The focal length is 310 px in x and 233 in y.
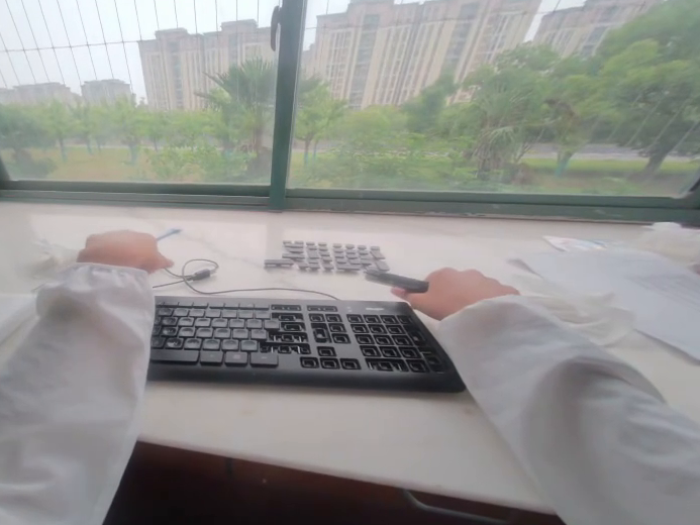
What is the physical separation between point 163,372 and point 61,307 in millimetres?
123

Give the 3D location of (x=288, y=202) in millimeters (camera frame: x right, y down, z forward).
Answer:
(-159, -214, 835)

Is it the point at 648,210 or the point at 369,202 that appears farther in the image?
the point at 648,210

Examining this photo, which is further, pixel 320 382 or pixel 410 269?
pixel 410 269

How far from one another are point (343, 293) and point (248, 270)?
15.3cm

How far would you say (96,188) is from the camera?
79.3 cm

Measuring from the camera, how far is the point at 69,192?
0.778 metres

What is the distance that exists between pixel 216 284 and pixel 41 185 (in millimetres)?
925

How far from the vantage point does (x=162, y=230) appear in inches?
23.79

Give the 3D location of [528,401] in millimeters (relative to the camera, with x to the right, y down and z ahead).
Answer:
(118, 131, 282)

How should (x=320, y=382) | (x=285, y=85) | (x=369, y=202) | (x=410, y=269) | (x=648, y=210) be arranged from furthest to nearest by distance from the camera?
1. (x=648, y=210)
2. (x=369, y=202)
3. (x=285, y=85)
4. (x=410, y=269)
5. (x=320, y=382)

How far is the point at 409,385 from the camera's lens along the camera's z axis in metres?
0.317

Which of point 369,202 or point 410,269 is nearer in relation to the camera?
point 410,269

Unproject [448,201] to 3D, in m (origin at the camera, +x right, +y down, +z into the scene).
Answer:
(0.233, -0.208, 0.954)

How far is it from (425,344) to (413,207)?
0.640 metres

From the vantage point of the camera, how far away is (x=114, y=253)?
0.231 m

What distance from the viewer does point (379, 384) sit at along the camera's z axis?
30.9 cm

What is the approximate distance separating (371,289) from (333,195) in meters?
0.479

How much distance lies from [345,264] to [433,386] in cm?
28.5

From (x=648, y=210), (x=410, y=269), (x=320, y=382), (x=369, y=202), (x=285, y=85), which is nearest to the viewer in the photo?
(x=320, y=382)

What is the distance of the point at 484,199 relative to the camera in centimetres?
97.1

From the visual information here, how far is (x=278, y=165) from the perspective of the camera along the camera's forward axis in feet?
2.516

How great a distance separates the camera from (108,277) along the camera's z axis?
0.681 feet
